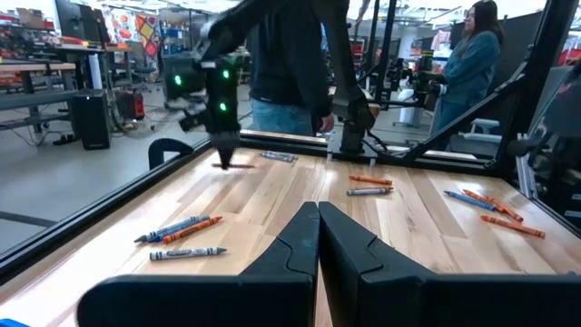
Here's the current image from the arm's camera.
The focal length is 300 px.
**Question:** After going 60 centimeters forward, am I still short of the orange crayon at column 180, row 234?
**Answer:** no

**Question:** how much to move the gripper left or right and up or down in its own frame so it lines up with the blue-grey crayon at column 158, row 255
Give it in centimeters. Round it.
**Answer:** left by 18 centimeters and down by 17 centimeters

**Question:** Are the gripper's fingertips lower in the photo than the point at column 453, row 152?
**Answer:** yes

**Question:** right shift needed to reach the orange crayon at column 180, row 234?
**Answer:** no

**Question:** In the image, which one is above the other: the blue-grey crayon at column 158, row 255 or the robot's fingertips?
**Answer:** the robot's fingertips

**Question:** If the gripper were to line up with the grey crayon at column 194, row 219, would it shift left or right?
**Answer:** left

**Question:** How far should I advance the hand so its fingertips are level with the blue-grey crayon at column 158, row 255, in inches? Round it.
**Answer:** 8 inches

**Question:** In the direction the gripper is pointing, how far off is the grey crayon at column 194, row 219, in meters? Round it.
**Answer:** 0.29 meters

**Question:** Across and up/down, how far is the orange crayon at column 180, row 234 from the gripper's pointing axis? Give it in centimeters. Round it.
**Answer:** left by 17 centimeters and down by 17 centimeters

